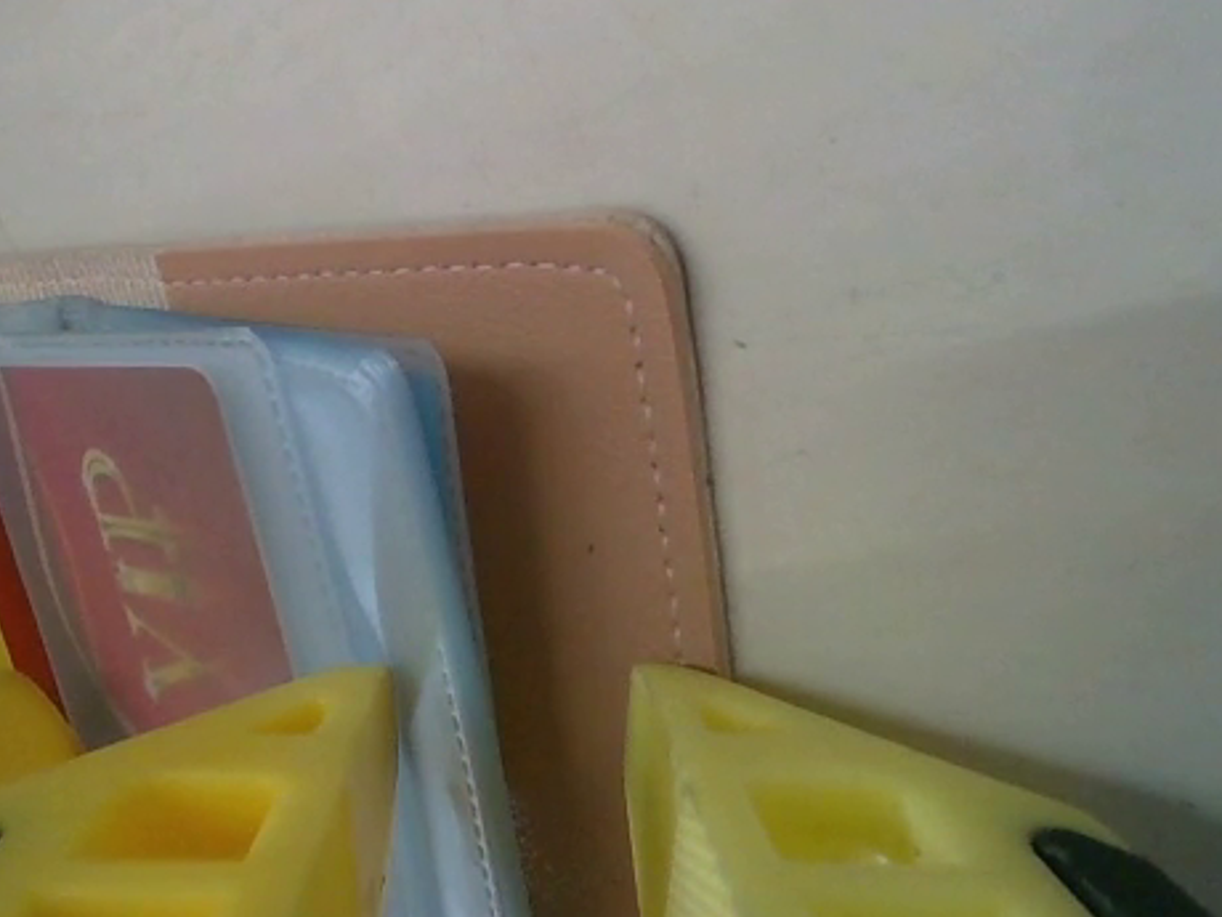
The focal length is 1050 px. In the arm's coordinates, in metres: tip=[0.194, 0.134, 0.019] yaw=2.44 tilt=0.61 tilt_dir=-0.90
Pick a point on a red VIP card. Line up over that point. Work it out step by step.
Red VIP card: pixel (123, 450)
Spot straight below the gripper: (514, 716)
Error right in the image ≈ -0.043 m
Error up in the image ≈ 0.018 m
Image right, in the arm's axes = (cos(yaw), sin(yaw)) = (cos(2.44), sin(2.44)) = (-0.764, 0.645)
Image up, in the arm's axes = (-sin(yaw), cos(yaw)) = (-0.645, -0.764)
Move = error right × image right + error up × image up = -0.043 × (-0.764, 0.645) + 0.018 × (-0.645, -0.764) = (0.021, -0.041) m
New position = tip + move = (0.194, 0.134) + (0.021, -0.041) = (0.215, 0.093) m
Distance to move = √(0.021² + (-0.041)²) = 0.046 m
Lined up before the move (within 0.02 m)? 0.046 ≥ 0.02, so no
